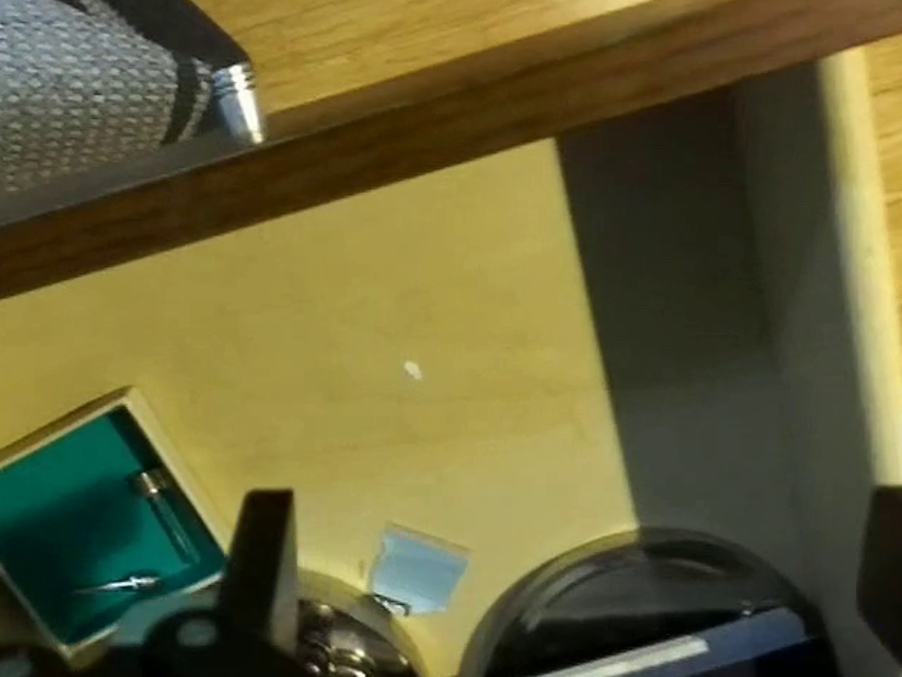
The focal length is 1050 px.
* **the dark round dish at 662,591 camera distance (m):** 0.378
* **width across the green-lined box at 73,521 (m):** 0.068
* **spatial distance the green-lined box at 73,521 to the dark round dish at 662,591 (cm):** 20.9
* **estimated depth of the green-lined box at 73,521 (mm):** 361
